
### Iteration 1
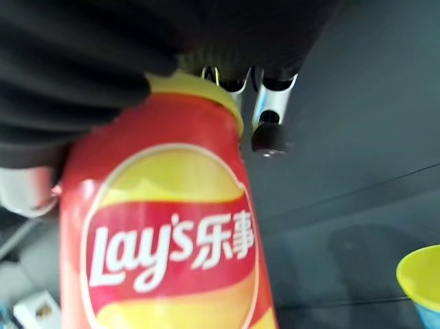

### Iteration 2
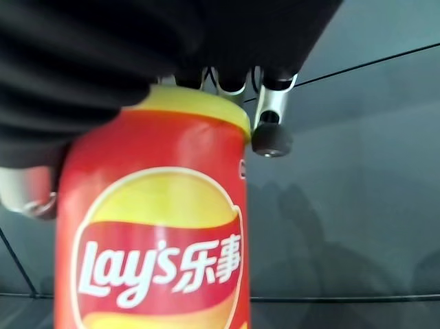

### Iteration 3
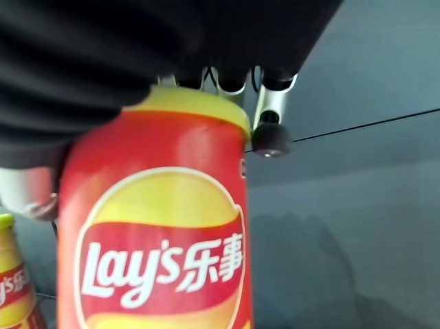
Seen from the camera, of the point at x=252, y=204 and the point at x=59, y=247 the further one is the point at x=252, y=204.
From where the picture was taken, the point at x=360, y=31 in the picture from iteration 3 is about 0.154 m away.
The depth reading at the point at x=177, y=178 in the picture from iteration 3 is 0.062 m.
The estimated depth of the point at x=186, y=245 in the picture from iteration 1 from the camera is 0.064 m.
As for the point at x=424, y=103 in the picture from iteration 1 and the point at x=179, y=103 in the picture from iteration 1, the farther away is the point at x=424, y=103 in the picture from iteration 1.
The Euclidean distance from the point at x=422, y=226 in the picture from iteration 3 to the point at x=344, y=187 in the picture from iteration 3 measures 0.061 m.
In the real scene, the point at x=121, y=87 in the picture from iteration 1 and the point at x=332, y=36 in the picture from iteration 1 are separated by 0.306 m, point to point.
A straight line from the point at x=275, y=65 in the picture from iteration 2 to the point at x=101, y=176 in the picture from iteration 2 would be 0.063 m long.
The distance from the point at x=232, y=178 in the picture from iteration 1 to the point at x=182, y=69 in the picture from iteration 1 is 0.040 m.
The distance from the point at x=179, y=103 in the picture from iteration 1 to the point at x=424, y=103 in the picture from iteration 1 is 0.317 m.
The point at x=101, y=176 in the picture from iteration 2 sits 0.061 m from the camera.
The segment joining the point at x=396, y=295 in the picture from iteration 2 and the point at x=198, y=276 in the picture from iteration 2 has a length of 0.234 m.
